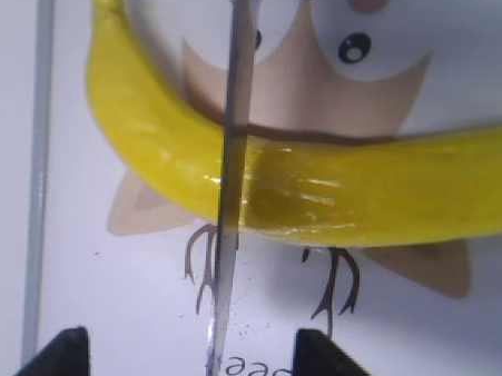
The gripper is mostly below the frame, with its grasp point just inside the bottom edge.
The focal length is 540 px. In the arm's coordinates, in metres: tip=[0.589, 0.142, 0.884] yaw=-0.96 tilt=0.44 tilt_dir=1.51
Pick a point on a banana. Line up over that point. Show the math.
Banana: at (456, 186)
Where the gripper would land: (277, 285)
Error right in the image ≈ 0.059 m
Error up in the image ≈ 0.041 m
Image right, in the arm's axes = (cos(yaw), sin(yaw)) = (cos(-0.96), sin(-0.96)) = (0.574, -0.819)
Image up, in the arm's axes = (-sin(yaw), cos(yaw)) = (0.819, 0.574)
Move = error right · image right + error up · image up = 0.059 · (0.574, -0.819) + 0.041 · (0.819, 0.574) = (0.067, -0.025) m
Target = tip + move = (0.589, 0.142) + (0.067, -0.025) = (0.656, 0.117) m
Distance to move = √(0.067² + (-0.025)²) = 0.072 m
Lined up to begin with (within 0.02 m)? 0.072 ≥ 0.02, so no
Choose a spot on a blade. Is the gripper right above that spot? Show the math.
Blade: at (240, 63)
Where the gripper would land: (277, 285)
Error right in the image ≈ -0.014 m
Error up in the image ≈ 0.087 m
Image right, in the arm's axes = (cos(yaw), sin(yaw)) = (cos(-0.96), sin(-0.96)) = (0.574, -0.819)
Image up, in the arm's axes = (-sin(yaw), cos(yaw)) = (0.819, 0.574)
Move = error right · image right + error up · image up = -0.014 · (0.574, -0.819) + 0.087 · (0.819, 0.574) = (0.063, 0.061) m
Target = tip + move = (0.589, 0.142) + (0.063, 0.061) = (0.652, 0.203) m
Distance to move = √(0.063² + 0.061²) = 0.088 m
Lined up (within 0.02 m)? 0.088 ≥ 0.02, so no
